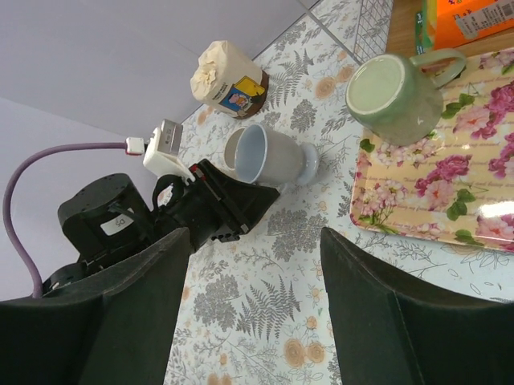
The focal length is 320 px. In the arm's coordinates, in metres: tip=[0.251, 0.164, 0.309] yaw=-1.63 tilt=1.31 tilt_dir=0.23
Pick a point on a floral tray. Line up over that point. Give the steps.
Floral tray: pixel (443, 188)
Spot straight below the gripper: (457, 269)
Gap right in the image ≈ 0.004 m
Gap up in the image ≈ 0.091 m
Image right, in the arm's axes = (cos(yaw), sin(yaw)) = (cos(-1.63), sin(-1.63)) = (-0.059, -0.998)
Image up, in the arm's axes = (-sin(yaw), cos(yaw)) = (0.998, -0.059)
Move = gap right · image right + gap up · image up = 0.004 · (-0.059, -0.998) + 0.091 · (0.998, -0.059) = (0.091, -0.009) m
New position = tip + move = (0.251, 0.164) + (0.091, -0.009) = (0.342, 0.155) m
Distance to move = √(0.091² + (-0.009)²) = 0.091 m
Lined up before the move (within 0.02 m)? 0.091 ≥ 0.02, so no
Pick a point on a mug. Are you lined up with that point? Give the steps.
Mug: pixel (393, 99)
Spot straight below the gripper: (457, 269)
Gap right in the image ≈ -0.002 m
Gap up in the image ≈ 0.170 m
Image right, in the arm's axes = (cos(yaw), sin(yaw)) = (cos(-1.63), sin(-1.63)) = (-0.059, -0.998)
Image up, in the arm's axes = (-sin(yaw), cos(yaw)) = (0.998, -0.059)
Move = gap right · image right + gap up · image up = -0.002 · (-0.059, -0.998) + 0.170 · (0.998, -0.059) = (0.170, -0.008) m
New position = tip + move = (0.251, 0.164) + (0.170, -0.008) = (0.421, 0.156) m
Distance to move = √(0.170² + (-0.008)²) = 0.170 m
Lined up (within 0.02 m)? 0.170 ≥ 0.02, so no
